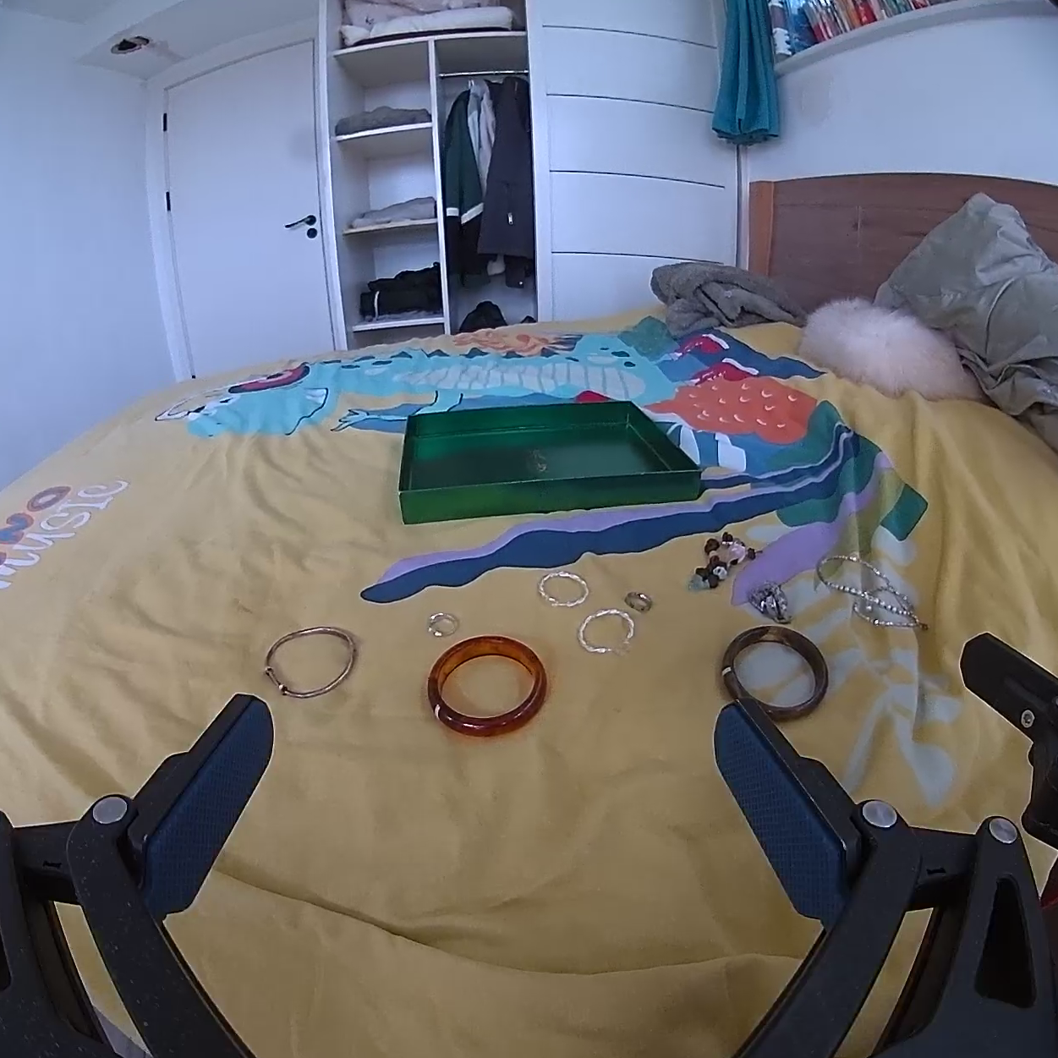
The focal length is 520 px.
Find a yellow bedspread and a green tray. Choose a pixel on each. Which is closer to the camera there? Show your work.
Yellow bedspread: pixel (564, 891), depth: about 21.0 cm
Green tray: pixel (512, 460), depth: about 59.9 cm
Comparison: 21.0 < 59.9
Answer: yellow bedspread
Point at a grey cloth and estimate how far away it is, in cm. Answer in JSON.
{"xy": [704, 295], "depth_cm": 93.5}
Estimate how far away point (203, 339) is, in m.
2.205
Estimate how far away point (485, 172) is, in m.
1.470
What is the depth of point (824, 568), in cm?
38.5
